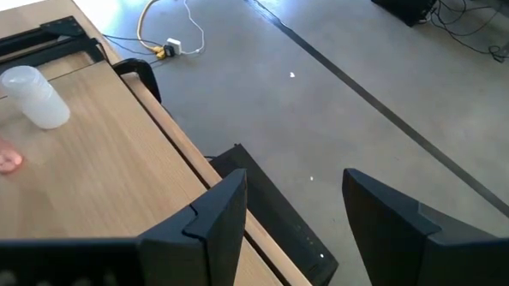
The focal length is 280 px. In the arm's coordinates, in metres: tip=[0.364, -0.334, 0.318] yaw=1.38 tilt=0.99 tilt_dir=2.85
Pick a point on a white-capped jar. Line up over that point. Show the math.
White-capped jar: at (24, 85)
Spot straight below the gripper: (256, 265)
Error right in the picture: about -0.220 m
Error up in the picture: about 0.128 m
Picture right, in the arm's axes = (cos(yaw), sin(yaw)) = (cos(1.38), sin(1.38)) = (0.190, 0.982)
Picture up, in the arm's axes = (-sin(yaw), cos(yaw)) = (-0.982, 0.190)
Move = error right * picture right + error up * picture up = -0.220 * (0.190, 0.982) + 0.128 * (-0.982, 0.190) = (-0.167, -0.192) m
Target = tip + move = (0.364, -0.334) + (-0.167, -0.192) = (0.197, -0.526) m
Length of the move = sqrt((-0.167)^2 + (-0.192)^2) = 0.254 m
Already lined up (within 0.02 m)? 0.254 >= 0.02, so no
